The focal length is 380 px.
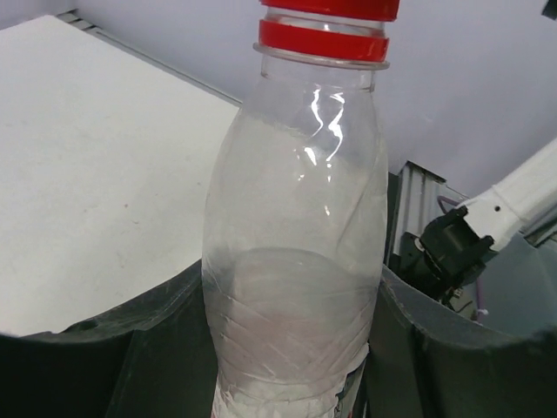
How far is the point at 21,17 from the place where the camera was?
2.208 feet

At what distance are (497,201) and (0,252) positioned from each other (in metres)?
0.55

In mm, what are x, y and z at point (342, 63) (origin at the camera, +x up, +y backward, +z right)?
(32, -81, 14)

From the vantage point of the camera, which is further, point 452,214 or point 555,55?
point 555,55

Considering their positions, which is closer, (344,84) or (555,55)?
(344,84)

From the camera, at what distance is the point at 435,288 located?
1.608ft

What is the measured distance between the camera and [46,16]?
71.0 cm

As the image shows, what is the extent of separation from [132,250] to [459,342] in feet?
1.47

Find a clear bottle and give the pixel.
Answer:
(292, 262)

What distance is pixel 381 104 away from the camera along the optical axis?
27.48 inches

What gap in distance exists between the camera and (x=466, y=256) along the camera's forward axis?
43.2cm

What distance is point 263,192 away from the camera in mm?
89

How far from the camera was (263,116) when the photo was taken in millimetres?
89

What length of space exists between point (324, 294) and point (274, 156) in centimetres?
3.6

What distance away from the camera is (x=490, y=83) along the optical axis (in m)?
0.61

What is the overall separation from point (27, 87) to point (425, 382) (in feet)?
2.24

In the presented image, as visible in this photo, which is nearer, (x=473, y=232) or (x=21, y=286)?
(x=21, y=286)

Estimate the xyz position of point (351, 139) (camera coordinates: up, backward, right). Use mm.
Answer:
(16, -88, 17)
